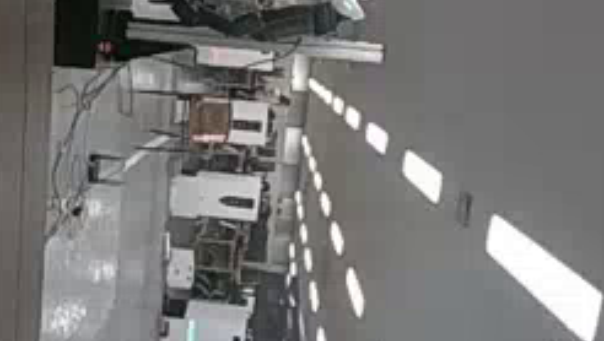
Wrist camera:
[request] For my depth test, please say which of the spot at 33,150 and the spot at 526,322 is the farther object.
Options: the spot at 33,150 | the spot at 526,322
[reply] the spot at 526,322
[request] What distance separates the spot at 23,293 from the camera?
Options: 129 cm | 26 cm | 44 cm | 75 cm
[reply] 75 cm
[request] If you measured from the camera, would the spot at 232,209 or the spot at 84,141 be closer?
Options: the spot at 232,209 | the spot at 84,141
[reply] the spot at 84,141
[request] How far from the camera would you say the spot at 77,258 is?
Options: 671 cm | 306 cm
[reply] 306 cm
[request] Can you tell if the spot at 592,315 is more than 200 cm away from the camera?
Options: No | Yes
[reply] Yes
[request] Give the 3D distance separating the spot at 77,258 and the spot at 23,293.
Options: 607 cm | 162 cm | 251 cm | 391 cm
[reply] 251 cm
